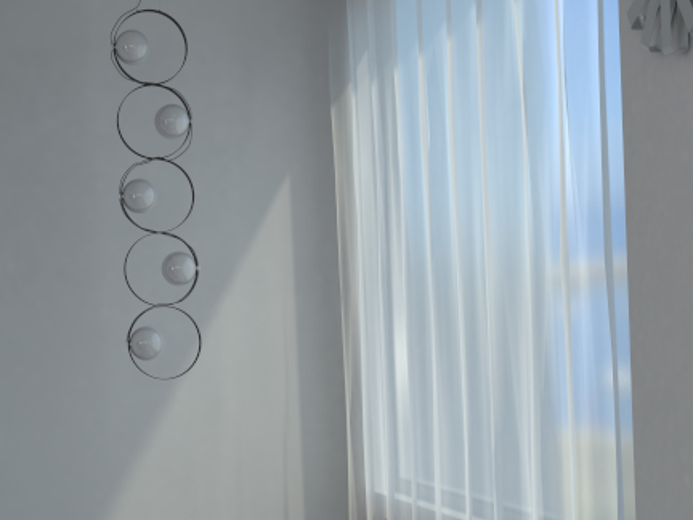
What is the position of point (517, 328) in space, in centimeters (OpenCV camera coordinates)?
(62, 25, 525)

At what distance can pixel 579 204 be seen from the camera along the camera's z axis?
4695 millimetres

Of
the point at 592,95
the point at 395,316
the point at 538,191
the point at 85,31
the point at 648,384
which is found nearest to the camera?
the point at 648,384

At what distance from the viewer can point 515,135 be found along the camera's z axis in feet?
17.3

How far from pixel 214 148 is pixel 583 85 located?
119 inches

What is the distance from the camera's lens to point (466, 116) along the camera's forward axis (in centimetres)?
566

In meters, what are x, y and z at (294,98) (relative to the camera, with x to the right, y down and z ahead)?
(-0.28, -0.83, 7.50)

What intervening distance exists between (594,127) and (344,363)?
280 cm

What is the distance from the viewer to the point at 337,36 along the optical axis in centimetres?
724

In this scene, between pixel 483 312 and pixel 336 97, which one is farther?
pixel 336 97

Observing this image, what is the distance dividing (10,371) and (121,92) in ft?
4.97

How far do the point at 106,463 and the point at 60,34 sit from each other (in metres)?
2.16

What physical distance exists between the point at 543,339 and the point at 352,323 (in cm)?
226

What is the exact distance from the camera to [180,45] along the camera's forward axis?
24.1 feet

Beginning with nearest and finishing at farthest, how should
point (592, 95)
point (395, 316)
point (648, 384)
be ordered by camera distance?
point (648, 384) → point (592, 95) → point (395, 316)

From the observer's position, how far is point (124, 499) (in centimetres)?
711

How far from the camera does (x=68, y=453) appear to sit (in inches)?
277

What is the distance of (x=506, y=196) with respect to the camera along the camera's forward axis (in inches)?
208

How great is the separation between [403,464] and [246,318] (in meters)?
1.33

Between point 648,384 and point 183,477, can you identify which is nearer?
point 648,384

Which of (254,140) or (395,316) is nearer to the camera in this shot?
(395,316)

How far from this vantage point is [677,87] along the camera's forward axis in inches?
157

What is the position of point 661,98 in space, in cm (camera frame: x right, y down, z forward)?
(87, -44, 407)
